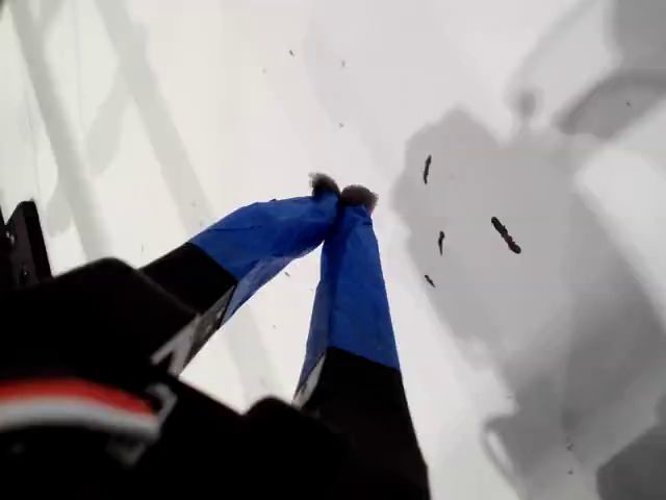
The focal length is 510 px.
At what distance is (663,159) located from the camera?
0.177m
